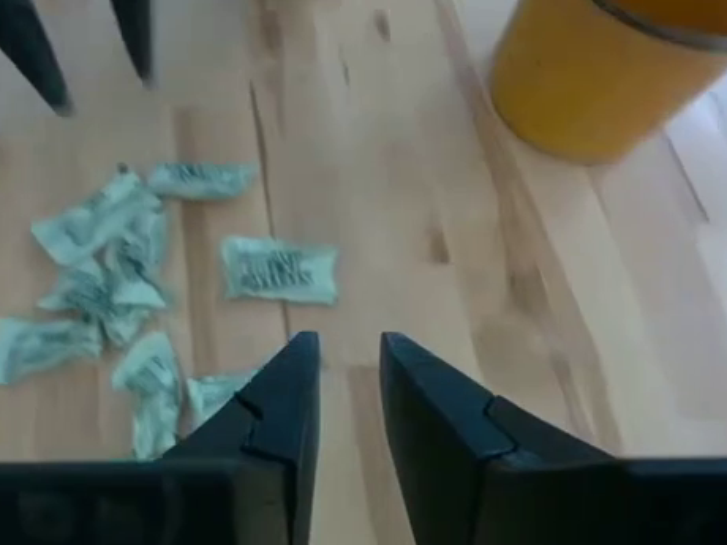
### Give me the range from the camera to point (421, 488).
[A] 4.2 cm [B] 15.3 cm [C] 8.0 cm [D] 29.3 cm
C

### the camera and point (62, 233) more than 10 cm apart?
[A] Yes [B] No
A

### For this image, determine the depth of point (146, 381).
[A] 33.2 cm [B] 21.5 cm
B

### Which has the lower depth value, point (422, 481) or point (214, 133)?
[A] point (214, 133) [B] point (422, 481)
B

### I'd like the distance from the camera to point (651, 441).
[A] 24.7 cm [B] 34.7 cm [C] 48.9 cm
A

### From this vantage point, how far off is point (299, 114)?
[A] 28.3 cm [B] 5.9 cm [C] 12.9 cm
A

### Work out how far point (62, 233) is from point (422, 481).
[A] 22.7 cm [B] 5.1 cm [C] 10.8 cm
A

